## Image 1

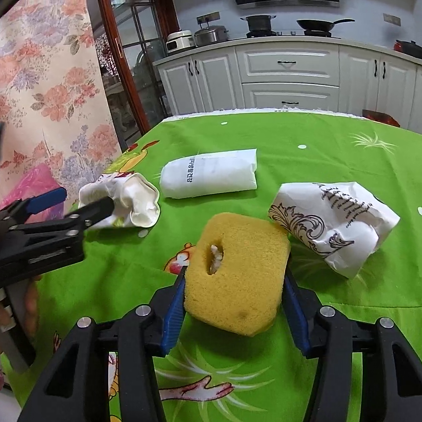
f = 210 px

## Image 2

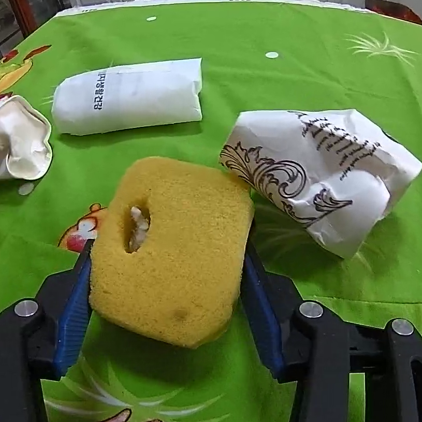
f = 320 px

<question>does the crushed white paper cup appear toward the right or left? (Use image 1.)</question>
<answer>right</answer>
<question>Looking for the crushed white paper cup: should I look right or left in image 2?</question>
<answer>right</answer>
